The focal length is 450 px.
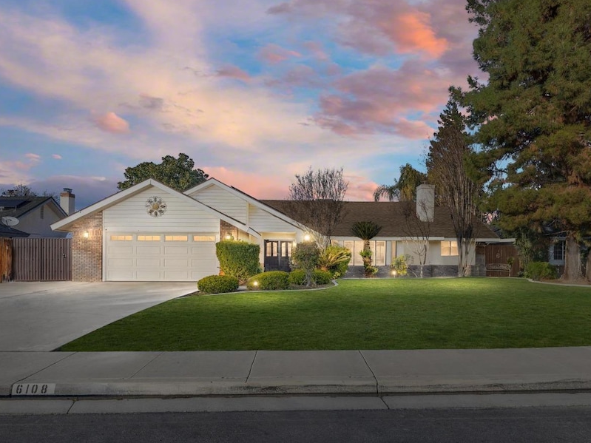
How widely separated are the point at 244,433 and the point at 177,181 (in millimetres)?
58939

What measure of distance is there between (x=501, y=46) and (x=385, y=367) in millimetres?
22733

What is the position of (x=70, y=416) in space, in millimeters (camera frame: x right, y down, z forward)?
(-2705, 2340, 5265)

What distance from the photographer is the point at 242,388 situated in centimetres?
597

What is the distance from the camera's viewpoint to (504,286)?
1986 centimetres

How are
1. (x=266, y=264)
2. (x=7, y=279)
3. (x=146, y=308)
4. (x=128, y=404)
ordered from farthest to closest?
(x=266, y=264) → (x=7, y=279) → (x=146, y=308) → (x=128, y=404)

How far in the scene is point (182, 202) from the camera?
2193 centimetres

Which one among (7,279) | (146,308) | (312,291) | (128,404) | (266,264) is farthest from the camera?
(266,264)

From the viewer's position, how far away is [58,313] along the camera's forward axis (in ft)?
39.7

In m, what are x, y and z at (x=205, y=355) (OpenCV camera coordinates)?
(-1.50, 2.23, 7.36)

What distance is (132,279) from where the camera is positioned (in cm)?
2200

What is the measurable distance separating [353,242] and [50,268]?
18.3 metres

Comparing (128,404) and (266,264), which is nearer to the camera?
(128,404)

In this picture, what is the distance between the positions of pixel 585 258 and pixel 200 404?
25.6 meters

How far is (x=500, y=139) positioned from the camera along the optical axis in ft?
75.1

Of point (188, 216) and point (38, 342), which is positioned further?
point (188, 216)

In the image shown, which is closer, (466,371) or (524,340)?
(466,371)

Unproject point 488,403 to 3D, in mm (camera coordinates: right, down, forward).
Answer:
(2423, 2291, 5677)

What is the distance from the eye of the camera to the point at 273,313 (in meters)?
11.9

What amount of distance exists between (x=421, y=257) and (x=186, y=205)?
16177mm

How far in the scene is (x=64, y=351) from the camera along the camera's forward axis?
7.73 metres

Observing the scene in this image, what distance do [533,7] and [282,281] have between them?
17.6 meters

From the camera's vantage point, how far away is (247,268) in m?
19.0
